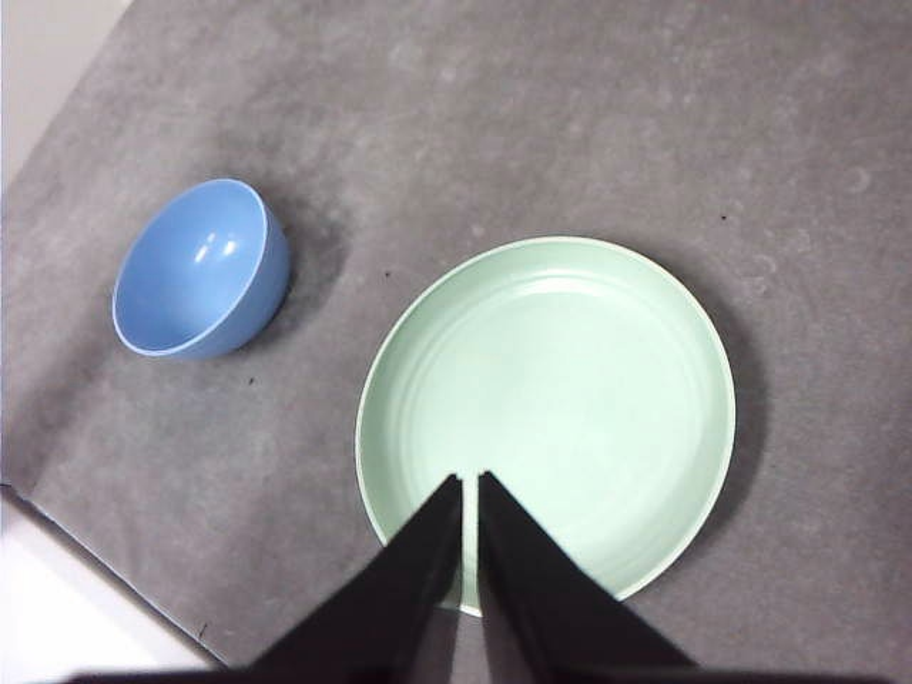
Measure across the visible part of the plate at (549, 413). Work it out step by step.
Real span ≈ 19.6 cm
Edge pixels: (355, 443), (734, 401)
Span in the image = √((734 - 355)² + (443 - 401)²) = 381 px
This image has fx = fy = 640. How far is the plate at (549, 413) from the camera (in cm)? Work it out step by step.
Distance = focal length · real span / span in the image = 640 · 19.6 / 381 = 32.9 cm
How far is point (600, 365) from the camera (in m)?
0.34
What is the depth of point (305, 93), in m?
0.55
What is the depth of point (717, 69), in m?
0.39
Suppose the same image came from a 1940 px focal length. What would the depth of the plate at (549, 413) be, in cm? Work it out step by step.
Distance = focal length · real span / span in the image = 1940 · 19.6 / 381 = 99.8 cm
